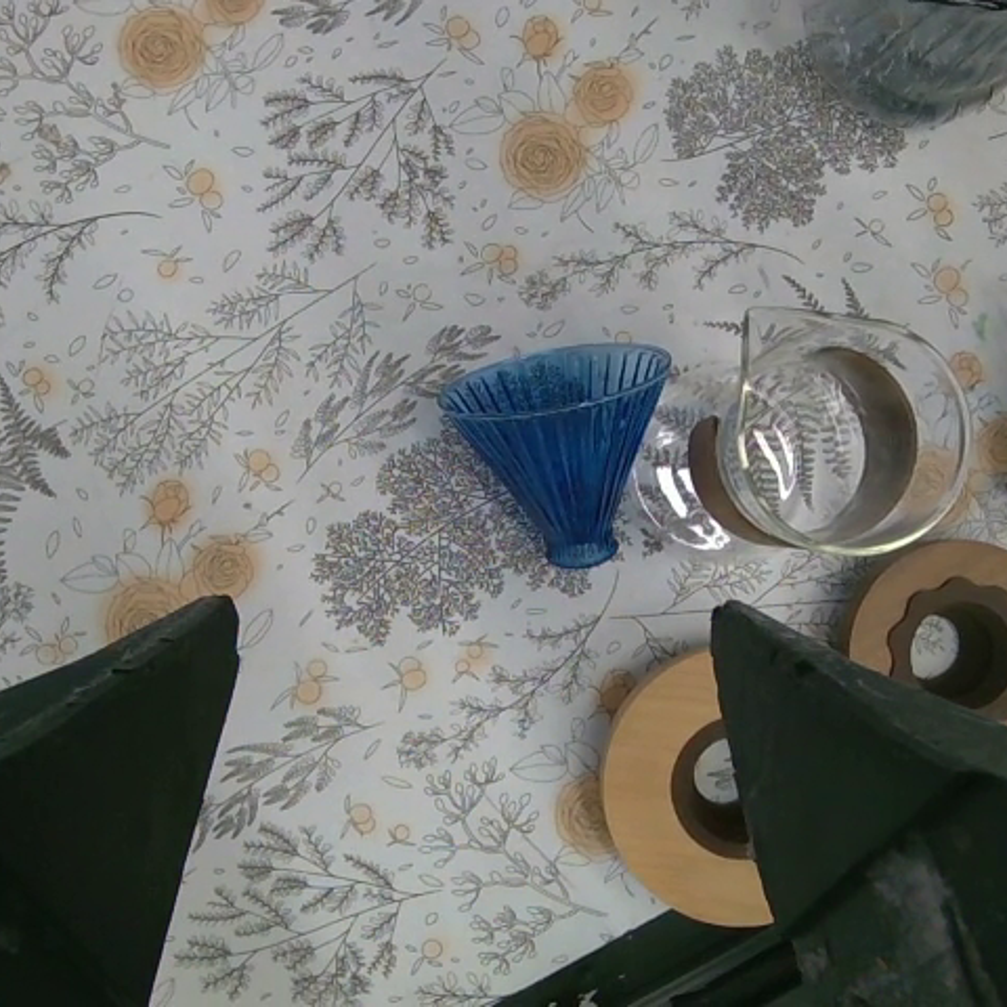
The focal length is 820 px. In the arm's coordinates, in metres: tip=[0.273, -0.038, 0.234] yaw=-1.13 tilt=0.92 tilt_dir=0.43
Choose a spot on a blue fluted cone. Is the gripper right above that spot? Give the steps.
Blue fluted cone: pixel (556, 418)
Where the gripper would land: (463, 579)
Error right in the image ≈ 0.033 m
Error up in the image ≈ 0.060 m
Image right, in the arm's axes = (cos(yaw), sin(yaw)) = (cos(-1.13), sin(-1.13)) = (0.427, -0.904)
Image up, in the arm's axes = (-sin(yaw), cos(yaw)) = (0.904, 0.427)
Move = error right × image right + error up × image up = 0.033 × (0.427, -0.904) + 0.060 × (0.904, 0.427) = (0.068, -0.004) m
Target = tip + move = (0.273, -0.038) + (0.068, -0.004) = (0.341, -0.042) m
Distance to move = √(0.068² + (-0.004)²) = 0.068 m
Lined up (within 0.02 m)? 0.068 ≥ 0.02, so no
